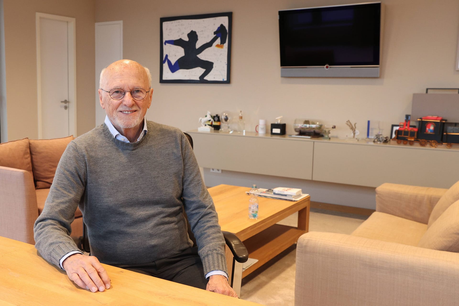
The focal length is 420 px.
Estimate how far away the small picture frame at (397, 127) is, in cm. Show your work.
Edges: (391, 126), (415, 127)
Real size: about 24.3 cm
Size in pixels = sqrt((415 - 391)^2 + (127 - 126)^2) = 24 px
Distance from the camera = focal length * real size / size in pixels = 420 * 24.3 / 24 = 425.2 cm
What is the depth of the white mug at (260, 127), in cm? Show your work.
Edges: (260, 119), (260, 134)
Real size: about 17.2 cm
Size in pixels = 134 - 119 = 15 px
Distance from the camera = focal length * real size / size in pixels = 420 * 17.2 / 15 = 481.6 cm
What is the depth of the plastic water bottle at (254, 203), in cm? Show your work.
Edges: (254, 184), (253, 218)
Real size: about 21.3 cm
Size in pixels = sqrt((254 - 253)^2 + (218 - 184)^2) = 34 px
Distance from the camera = focal length * real size / size in pixels = 420 * 21.3 / 34 = 263.1 cm
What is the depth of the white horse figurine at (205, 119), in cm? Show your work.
Edges: (198, 121), (210, 113)
Real size: about 16.8 cm
Size in pixels = sqrt((210 - 198)^2 + (121 - 113)^2) = 14 px
Distance from the camera = focal length * real size / size in pixels = 420 * 16.8 / 14 = 504.0 cm
